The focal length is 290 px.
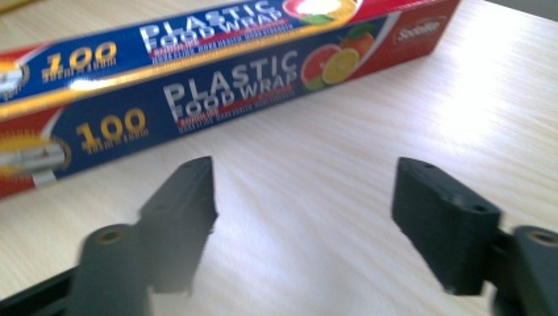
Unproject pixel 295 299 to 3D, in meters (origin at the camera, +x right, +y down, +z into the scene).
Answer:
(0.008, 0.067, 0.135)

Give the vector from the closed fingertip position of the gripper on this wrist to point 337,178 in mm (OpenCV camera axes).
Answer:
(27, 6, 62)

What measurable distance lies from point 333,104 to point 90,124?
0.154 m

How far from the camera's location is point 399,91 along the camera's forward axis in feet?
0.726

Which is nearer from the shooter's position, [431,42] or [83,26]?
[431,42]

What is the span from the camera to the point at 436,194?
3.01 inches

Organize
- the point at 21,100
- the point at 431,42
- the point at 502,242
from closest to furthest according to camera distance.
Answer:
the point at 502,242, the point at 21,100, the point at 431,42

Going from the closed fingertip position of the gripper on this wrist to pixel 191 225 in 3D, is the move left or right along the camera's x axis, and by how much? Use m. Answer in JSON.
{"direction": "left", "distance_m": 0.032}

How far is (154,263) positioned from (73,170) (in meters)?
0.133

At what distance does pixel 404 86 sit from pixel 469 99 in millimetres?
49

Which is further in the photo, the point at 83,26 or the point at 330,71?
the point at 83,26

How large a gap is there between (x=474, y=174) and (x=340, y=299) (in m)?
0.119

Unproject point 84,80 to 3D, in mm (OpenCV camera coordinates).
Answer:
(-96, -38, 141)

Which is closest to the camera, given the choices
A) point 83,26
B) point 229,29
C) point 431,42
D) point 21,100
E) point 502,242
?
point 502,242

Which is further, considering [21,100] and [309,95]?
[309,95]

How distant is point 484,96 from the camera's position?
221mm

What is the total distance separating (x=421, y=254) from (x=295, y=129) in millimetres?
124

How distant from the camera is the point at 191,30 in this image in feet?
0.552

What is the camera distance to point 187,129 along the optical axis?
0.608 feet

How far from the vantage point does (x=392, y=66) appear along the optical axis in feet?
0.777

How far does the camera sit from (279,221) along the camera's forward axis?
0.157 m

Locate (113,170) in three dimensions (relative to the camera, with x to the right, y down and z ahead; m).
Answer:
(-0.100, 0.008, 0.173)

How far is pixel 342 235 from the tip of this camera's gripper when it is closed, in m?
0.060

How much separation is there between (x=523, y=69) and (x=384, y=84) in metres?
0.127

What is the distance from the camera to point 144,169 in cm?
17.4

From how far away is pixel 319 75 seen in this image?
8.08 inches

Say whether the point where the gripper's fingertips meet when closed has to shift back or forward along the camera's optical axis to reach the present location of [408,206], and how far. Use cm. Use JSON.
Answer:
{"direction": "back", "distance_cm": 2.1}
